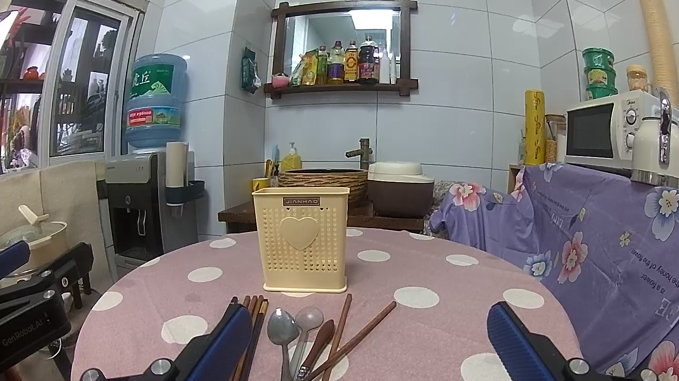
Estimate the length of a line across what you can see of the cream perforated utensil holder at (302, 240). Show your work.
True size ≈ 13.3 cm
Edge pixels: (258, 240), (345, 240)
Size in the image = 345 - 258 = 87 px
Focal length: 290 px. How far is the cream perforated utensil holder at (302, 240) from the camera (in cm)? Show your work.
Distance from the camera = focal length × true size / size in the image = 290 × 13.3 / 87 = 44.3 cm
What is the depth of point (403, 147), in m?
1.413
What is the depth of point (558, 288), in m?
0.746
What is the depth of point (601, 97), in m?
0.757
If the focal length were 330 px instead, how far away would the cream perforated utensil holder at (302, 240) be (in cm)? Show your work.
Distance from the camera = focal length × true size / size in the image = 330 × 13.3 / 87 = 50.4 cm
